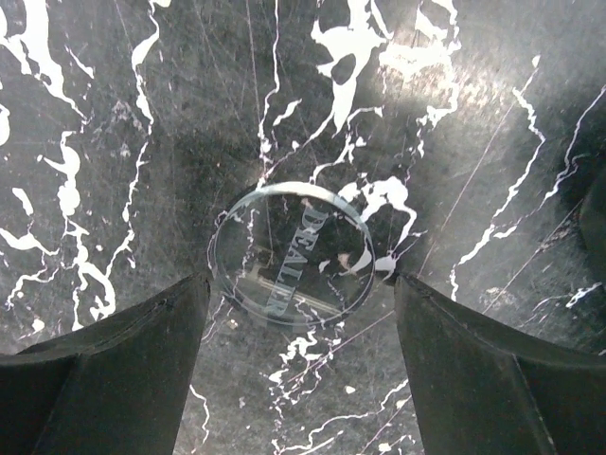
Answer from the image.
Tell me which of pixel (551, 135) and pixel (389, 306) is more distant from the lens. pixel (389, 306)
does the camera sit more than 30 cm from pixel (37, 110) No
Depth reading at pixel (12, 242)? 15.7 cm, roughly.
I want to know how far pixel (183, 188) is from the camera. I'd say 14.0 cm.
